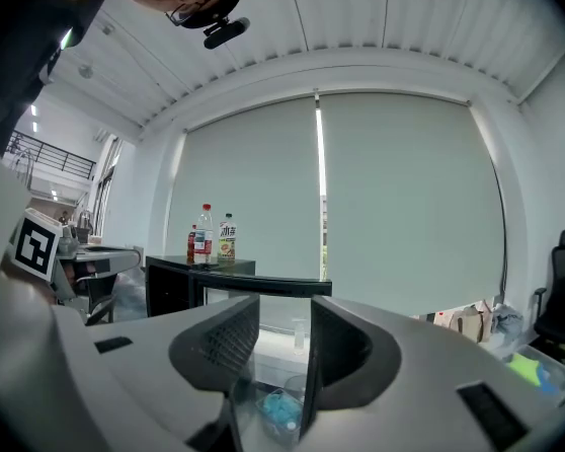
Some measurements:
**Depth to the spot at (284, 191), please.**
46.9 inches

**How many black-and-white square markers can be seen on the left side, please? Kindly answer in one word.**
One

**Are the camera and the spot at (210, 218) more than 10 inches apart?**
Yes

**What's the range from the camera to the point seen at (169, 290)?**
24.0 inches

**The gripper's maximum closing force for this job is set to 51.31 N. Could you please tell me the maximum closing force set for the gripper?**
51.31 N

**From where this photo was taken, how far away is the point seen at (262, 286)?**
14.3 inches

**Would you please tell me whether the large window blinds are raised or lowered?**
They are lowered.

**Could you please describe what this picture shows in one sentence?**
A wide-angle view past a gripper's two dark jaws shows a bright white room with large window blinds, some drink bottles on a dark cabinet, and chairs to the sides.

